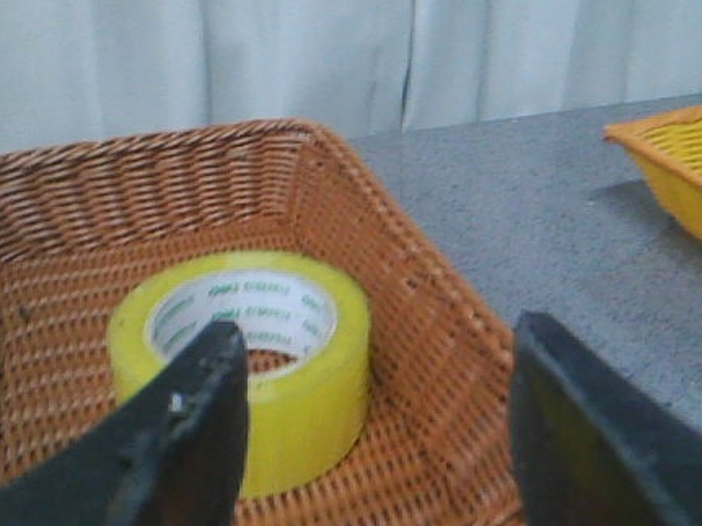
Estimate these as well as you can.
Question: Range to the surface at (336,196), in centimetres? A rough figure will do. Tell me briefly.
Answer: Seen from the camera, the surface at (336,196) lies at a depth of 47 centimetres.

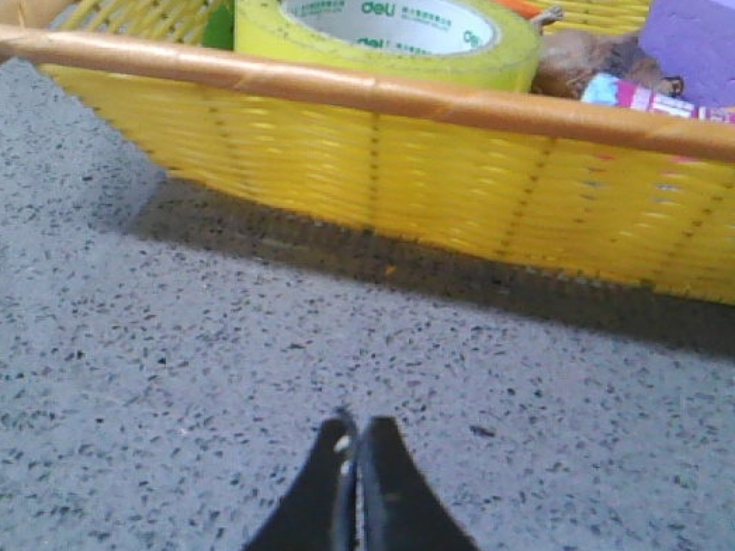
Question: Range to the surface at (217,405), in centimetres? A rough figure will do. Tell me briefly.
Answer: Seen from the camera, the surface at (217,405) lies at a depth of 17 centimetres.

